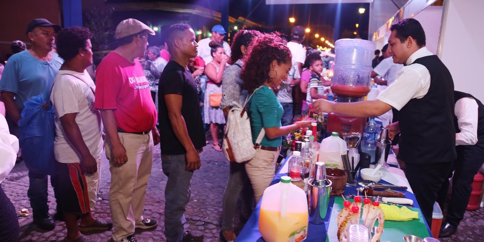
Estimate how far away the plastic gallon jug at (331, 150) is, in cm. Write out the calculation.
Edge pixels: (333, 131), (333, 168)
Physical span ≈ 27.5 cm
Span in pixels = 168 - 131 = 37 px
Focal length ≈ 300 px
Depth = focal length · physical span / span in pixels = 300 · 27.5 / 37 = 223.0 cm
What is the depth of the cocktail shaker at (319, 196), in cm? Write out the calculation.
Edge pixels: (319, 161), (319, 224)
Physical span ≈ 33.4 cm
Span in pixels = 224 - 161 = 63 px
Depth = focal length · physical span / span in pixels = 300 · 33.4 / 63 = 159.0 cm
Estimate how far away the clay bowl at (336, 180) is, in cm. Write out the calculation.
Edge pixels: (335, 167), (335, 196)
Physical span ≈ 18.1 cm
Span in pixels = 196 - 167 = 29 px
Depth = focal length · physical span / span in pixels = 300 · 18.1 / 29 = 187.2 cm
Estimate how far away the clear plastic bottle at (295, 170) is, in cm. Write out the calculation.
Edge pixels: (295, 150), (298, 186)
Physical span ≈ 20.4 cm
Span in pixels = √((298 - 295)² + (186 - 150)²) = 36 px
Depth = focal length · physical span / span in pixels = 300 · 20.4 / 36 = 170.0 cm
